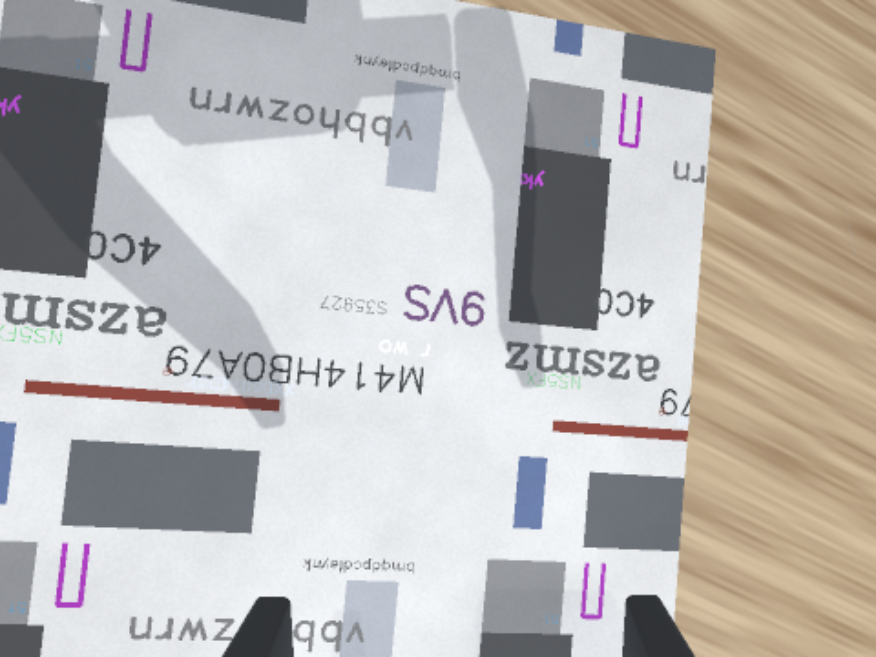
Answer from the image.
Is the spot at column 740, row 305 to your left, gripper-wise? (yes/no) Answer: no
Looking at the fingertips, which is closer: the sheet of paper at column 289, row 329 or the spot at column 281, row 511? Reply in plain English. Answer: Looking at the sheet of paper and the spot at column 281, row 511, the one closer to the robot's fingers is the spot at column 281, row 511.
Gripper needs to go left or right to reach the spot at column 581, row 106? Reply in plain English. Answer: Measured against the claw, the spot at column 581, row 106 lies right.
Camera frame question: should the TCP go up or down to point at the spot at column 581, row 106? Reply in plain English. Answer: In my own camera frame, to point at the spot at column 581, row 106 I have to go up.
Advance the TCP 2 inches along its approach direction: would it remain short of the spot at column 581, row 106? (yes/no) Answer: yes
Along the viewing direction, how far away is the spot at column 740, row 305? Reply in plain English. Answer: In camera coordinates, the spot at column 740, row 305 has a depth of 7.7 inches.
